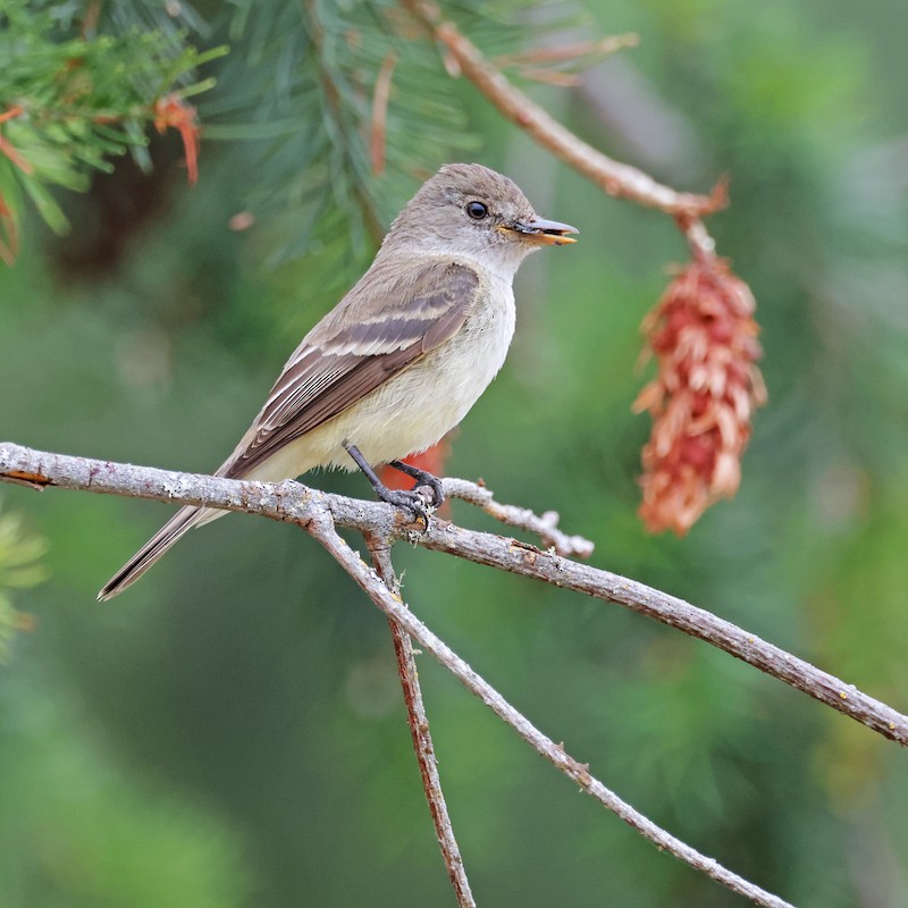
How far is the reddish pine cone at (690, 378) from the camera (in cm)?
489.9
